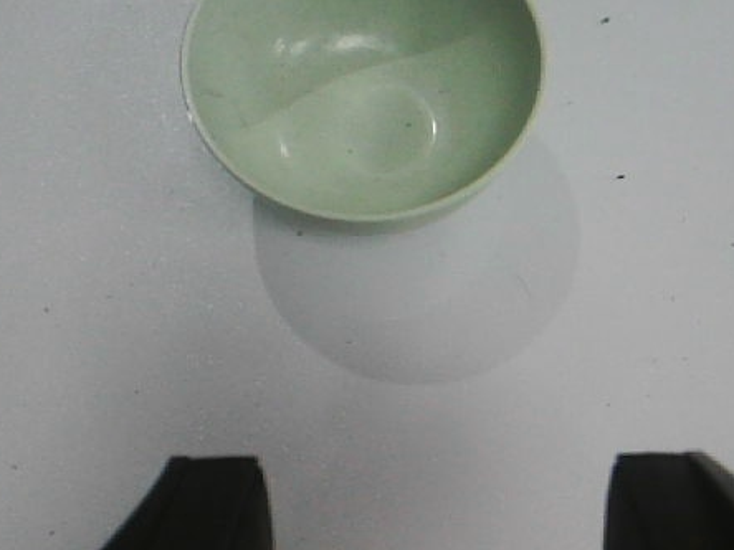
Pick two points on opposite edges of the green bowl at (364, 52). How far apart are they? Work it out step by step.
Real size ≈ 13.4 cm
Edges: (182, 71), (541, 71)
Apparent size = 541 − 182 = 359 px
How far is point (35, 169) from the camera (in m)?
0.346
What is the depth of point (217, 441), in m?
0.313
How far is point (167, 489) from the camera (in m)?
0.103
